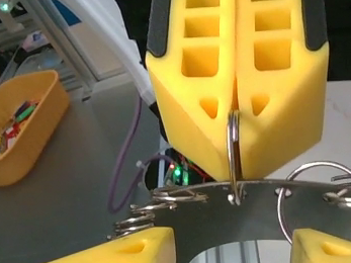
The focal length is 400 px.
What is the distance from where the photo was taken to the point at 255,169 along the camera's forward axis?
0.322 feet

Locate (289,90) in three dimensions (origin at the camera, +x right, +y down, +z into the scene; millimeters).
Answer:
(28, -10, 96)

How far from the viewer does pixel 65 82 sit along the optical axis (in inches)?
35.05

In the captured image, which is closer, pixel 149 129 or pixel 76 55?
pixel 149 129

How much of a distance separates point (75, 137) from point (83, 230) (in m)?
0.210

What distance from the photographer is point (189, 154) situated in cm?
11.3

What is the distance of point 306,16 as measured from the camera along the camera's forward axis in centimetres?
10.5

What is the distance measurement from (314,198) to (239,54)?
0.046 meters

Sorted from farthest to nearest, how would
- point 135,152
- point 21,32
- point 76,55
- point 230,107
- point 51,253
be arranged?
point 21,32 > point 76,55 > point 135,152 > point 51,253 > point 230,107

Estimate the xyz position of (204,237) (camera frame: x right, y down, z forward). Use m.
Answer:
(0.008, 0.030, 0.117)

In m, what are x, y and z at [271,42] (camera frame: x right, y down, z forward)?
(0.026, -0.024, 0.103)

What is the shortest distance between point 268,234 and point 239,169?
3.0 cm

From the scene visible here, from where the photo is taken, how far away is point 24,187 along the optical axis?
2.272 ft

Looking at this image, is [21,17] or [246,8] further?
[21,17]

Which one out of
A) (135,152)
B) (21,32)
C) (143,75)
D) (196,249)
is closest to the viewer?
(196,249)

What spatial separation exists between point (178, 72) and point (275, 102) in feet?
0.089

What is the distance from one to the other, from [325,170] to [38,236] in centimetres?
40.9

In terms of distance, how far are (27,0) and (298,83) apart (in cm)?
72.1

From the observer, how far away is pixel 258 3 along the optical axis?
4.32 inches

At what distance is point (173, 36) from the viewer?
0.364 feet

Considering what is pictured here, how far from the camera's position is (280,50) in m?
0.104

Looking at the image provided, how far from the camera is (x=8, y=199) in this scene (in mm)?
687

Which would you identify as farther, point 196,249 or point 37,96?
point 37,96
